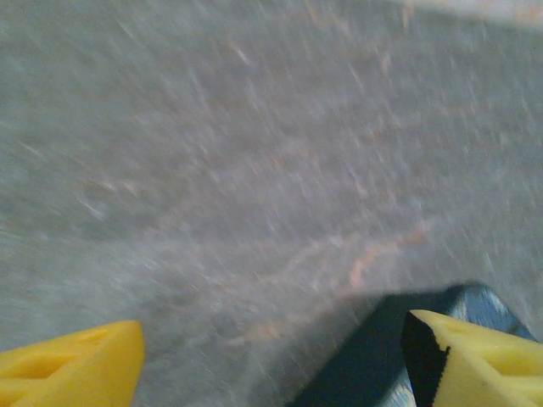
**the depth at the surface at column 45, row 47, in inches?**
About 8.8 in.

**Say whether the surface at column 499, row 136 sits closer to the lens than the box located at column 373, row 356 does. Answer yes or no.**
no

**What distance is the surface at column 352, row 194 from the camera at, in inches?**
I'd estimate 10.1 in.

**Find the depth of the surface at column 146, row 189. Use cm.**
It's roughly 21.6 cm from the lens.

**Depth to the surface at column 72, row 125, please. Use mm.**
215 mm from the camera.

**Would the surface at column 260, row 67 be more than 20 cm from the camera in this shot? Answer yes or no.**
yes

